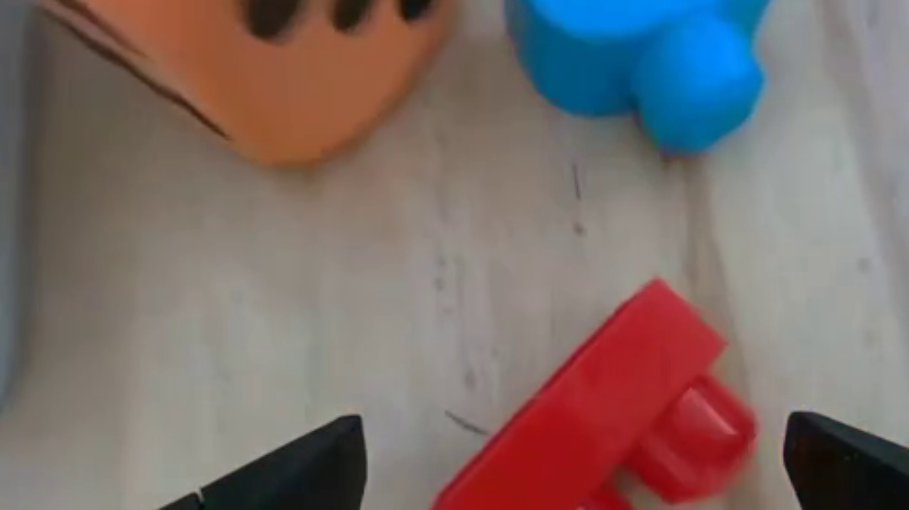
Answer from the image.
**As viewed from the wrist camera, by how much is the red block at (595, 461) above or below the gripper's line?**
Roughly 0.6 centimeters down.

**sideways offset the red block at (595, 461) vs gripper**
0.5 centimeters right, more or less.

